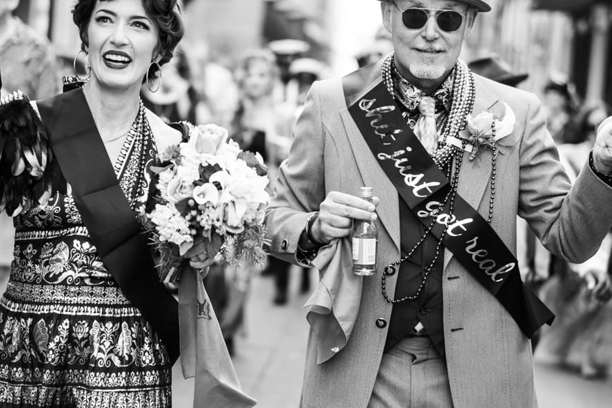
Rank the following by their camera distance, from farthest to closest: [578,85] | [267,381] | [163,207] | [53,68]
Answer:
[578,85] → [267,381] → [53,68] → [163,207]

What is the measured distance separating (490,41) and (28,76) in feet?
148

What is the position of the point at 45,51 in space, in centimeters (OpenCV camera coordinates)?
(-138, -81, 662)

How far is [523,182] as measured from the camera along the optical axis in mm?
3602

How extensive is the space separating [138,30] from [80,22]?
0.19 meters

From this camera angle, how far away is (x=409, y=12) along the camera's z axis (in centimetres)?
351

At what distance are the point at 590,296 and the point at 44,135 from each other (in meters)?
5.64

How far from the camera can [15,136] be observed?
327 centimetres

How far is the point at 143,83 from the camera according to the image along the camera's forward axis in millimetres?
3759

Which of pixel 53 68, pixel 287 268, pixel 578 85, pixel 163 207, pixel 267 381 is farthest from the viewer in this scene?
pixel 578 85

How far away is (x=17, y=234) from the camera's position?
343 cm

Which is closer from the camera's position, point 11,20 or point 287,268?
point 11,20

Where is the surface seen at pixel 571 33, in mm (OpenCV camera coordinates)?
(6909, -4450, 32829)

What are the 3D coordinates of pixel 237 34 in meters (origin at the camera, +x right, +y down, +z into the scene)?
(-2.12, -5.21, 38.54)

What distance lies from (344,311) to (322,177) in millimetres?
488

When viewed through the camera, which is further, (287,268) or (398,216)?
(287,268)

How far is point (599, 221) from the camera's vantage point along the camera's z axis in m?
3.32

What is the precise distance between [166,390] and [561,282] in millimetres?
5858

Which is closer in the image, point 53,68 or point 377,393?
point 377,393

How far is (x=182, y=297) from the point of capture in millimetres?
3403

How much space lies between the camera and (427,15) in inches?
138

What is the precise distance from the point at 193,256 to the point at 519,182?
0.99m

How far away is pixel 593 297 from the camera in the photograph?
230 inches
